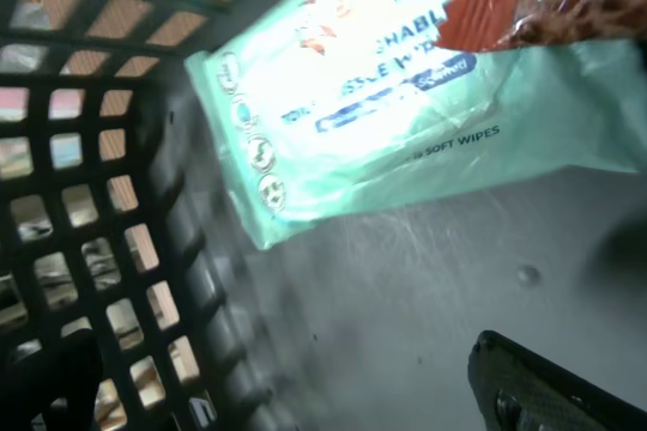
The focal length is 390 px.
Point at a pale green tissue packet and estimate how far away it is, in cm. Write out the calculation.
Pixel: (368, 121)
Opposite edges: (214, 137), (636, 50)
Size in the image = √((636 - 214)² + (137 - 50)²) = 431 px
Real size ≈ 13.1 cm
Distance = focal length · real size / size in the image = 390 · 13.1 / 431 = 11.9 cm
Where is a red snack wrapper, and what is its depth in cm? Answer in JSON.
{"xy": [490, 24], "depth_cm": 8.4}
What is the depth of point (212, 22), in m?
0.146
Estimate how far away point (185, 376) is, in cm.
22.7
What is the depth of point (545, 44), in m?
0.081
